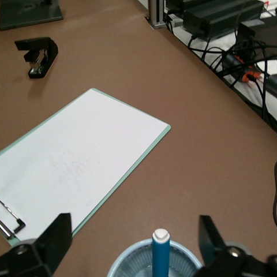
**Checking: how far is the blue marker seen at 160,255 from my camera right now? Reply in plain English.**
The z-distance from the camera to the blue marker seen at 160,255 is 18.9 centimetres.

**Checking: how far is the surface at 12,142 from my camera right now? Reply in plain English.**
The z-distance from the camera to the surface at 12,142 is 43.1 centimetres.

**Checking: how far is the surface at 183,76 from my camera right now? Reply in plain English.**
The z-distance from the camera to the surface at 183,76 is 54.1 centimetres.

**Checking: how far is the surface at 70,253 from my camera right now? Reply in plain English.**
The z-distance from the camera to the surface at 70,253 is 29.6 centimetres.

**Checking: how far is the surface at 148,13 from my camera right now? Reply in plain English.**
The z-distance from the camera to the surface at 148,13 is 80.7 centimetres.

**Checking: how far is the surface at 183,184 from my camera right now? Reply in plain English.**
The z-distance from the camera to the surface at 183,184 is 34.8 centimetres.

